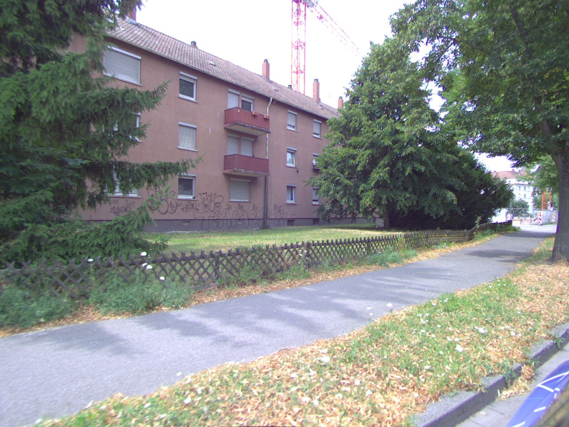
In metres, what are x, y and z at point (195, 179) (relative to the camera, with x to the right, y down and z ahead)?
(-5.21, -1.92, 20.37)

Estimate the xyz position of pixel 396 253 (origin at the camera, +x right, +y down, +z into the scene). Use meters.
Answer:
(3.01, 1.03, 9.77)

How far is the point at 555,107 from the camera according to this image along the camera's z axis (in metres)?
8.27

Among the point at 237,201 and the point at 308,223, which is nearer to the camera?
the point at 237,201

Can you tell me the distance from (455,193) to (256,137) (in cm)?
1278

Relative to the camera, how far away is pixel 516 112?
10164mm

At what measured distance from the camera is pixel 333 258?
8.38 metres

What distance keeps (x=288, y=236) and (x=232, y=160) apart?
281 inches

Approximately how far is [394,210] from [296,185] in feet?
24.7

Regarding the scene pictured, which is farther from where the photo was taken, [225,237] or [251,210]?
[251,210]

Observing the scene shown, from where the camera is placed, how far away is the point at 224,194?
22028 mm

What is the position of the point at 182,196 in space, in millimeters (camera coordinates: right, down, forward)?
(-5799, -909, 19747)

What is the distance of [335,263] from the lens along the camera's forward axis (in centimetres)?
832

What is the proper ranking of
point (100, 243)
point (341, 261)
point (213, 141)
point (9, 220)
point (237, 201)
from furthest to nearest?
1. point (237, 201)
2. point (213, 141)
3. point (341, 261)
4. point (9, 220)
5. point (100, 243)

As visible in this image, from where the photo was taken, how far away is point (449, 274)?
8183 mm

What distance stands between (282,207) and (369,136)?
8.37 m

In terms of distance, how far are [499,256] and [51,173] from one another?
12.7m

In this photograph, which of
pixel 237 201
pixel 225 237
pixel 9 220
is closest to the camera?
pixel 9 220

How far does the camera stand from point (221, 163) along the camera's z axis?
2175 centimetres

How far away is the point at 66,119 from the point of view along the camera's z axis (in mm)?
6146

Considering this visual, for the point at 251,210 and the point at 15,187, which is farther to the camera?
the point at 251,210

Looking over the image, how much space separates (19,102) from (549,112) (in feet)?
34.7

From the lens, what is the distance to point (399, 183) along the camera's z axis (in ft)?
70.1
